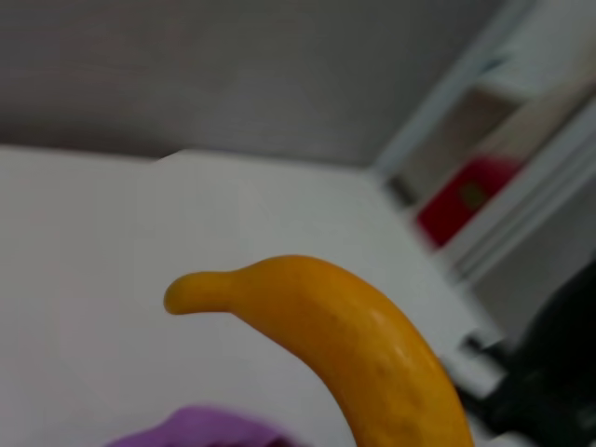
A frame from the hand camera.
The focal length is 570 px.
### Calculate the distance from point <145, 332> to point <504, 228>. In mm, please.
Around 1320 mm

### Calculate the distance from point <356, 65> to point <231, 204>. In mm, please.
Around 241 mm

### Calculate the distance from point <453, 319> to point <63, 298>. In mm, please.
Around 472 mm

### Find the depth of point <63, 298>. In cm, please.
Around 43.7 cm

